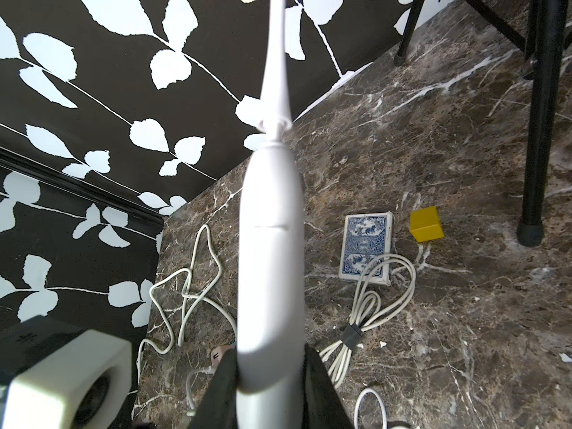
**Question:** Given the surface at column 278, row 368 and the surface at column 169, row 279, return the one farther from the camera.
[A] the surface at column 278, row 368
[B] the surface at column 169, row 279
**Answer:** B

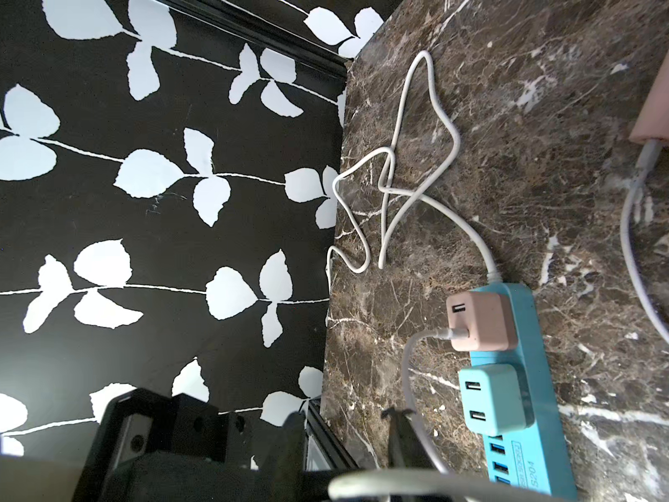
**Question:** Given the surface at column 286, row 88 and the teal power strip at column 524, row 390, return the one farther from the camera.
[A] the surface at column 286, row 88
[B] the teal power strip at column 524, row 390
**Answer:** A

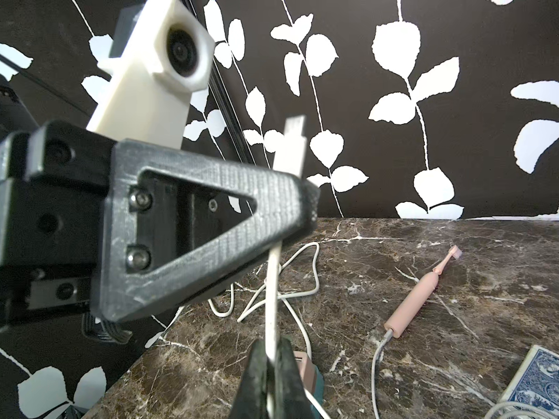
**Question:** Given the pink toothbrush at column 415, row 305 and the surface at column 235, row 308, return the one farther from the camera.
[A] the pink toothbrush at column 415, row 305
[B] the surface at column 235, row 308
**Answer:** B

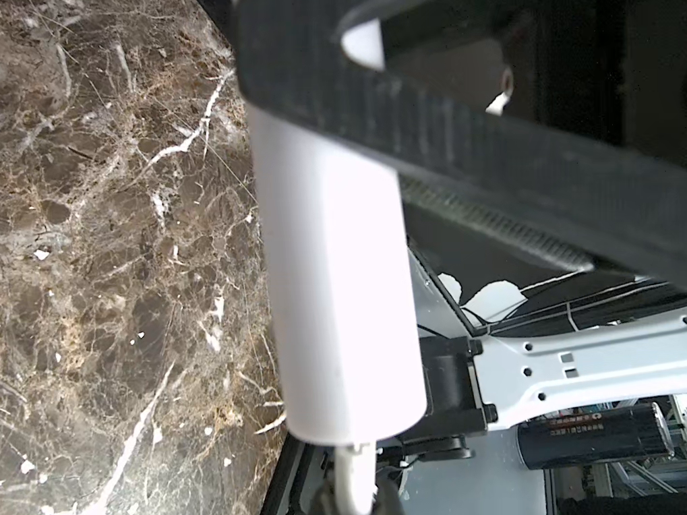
**Question:** Given the surface at column 510, row 449 and the toothbrush handle at column 332, row 245, return the one farther from the camera.
[A] the surface at column 510, row 449
[B] the toothbrush handle at column 332, row 245
**Answer:** A

